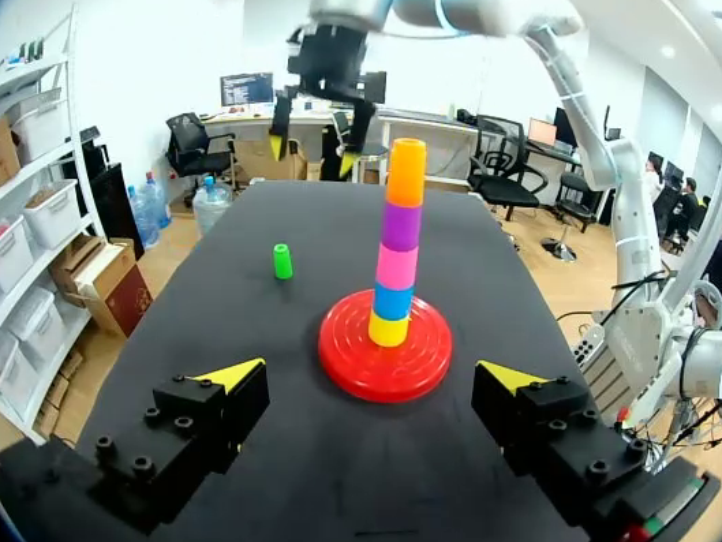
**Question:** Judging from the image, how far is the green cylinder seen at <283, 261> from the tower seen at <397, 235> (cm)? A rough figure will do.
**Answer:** 25

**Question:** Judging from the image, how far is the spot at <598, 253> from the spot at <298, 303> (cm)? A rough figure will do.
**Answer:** 299

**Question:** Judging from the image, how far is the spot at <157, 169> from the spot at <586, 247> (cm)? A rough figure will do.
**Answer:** 426

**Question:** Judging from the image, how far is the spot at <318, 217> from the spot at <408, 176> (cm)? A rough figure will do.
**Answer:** 46

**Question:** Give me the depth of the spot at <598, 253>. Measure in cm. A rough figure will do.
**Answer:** 215

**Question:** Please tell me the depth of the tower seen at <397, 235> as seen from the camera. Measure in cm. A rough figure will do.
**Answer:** 27

